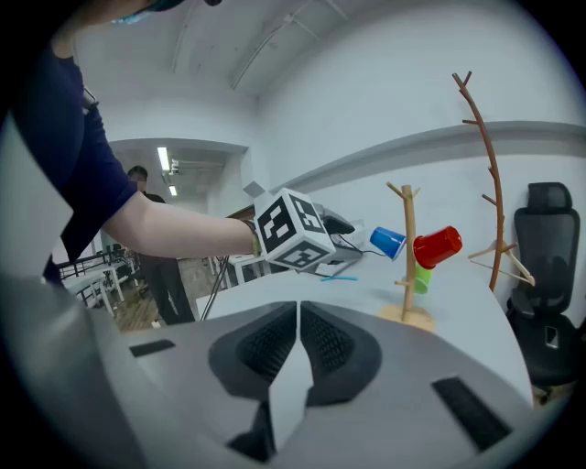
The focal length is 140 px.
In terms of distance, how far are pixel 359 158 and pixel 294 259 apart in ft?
3.669

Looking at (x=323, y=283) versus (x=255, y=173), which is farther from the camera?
(x=255, y=173)

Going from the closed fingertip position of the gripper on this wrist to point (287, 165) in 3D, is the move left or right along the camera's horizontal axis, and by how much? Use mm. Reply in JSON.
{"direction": "left", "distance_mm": 122}

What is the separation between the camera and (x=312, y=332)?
8.5 cm

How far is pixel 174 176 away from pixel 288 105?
4092mm

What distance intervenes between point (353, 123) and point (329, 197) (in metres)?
0.658

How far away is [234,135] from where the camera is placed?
4.946 feet

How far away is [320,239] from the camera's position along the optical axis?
0.159 m

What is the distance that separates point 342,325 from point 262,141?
2174 mm

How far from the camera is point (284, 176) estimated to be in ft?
4.826

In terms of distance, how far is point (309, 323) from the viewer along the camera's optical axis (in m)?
0.090

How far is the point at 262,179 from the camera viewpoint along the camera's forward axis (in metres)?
1.698

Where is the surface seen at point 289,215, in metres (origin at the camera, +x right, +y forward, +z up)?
(-0.010, 0.154, 0.017)

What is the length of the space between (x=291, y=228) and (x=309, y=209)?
1.82 inches

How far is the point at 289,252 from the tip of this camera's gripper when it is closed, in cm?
6.0

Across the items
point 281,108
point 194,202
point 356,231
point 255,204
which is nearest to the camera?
point 356,231

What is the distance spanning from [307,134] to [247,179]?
3.227 ft

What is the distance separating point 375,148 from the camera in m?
0.807

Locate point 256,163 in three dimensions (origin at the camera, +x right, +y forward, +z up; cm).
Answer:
(-55.0, 166.2, 88.7)

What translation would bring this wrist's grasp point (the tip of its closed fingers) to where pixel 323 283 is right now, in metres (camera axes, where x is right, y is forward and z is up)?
(0.118, 0.488, -0.181)

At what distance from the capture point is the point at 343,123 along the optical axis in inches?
34.86

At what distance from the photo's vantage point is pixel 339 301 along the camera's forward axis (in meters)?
0.436

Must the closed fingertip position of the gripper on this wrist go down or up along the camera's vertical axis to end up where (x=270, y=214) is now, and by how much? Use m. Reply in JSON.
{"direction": "up", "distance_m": 0.074}

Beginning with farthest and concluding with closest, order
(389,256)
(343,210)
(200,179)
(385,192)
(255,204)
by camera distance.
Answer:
(200,179) → (255,204) → (343,210) → (385,192) → (389,256)

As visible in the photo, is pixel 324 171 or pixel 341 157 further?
pixel 324 171

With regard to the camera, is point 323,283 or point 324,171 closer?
point 323,283

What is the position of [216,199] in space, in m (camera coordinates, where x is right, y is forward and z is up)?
(-2.624, 3.975, 1.023)
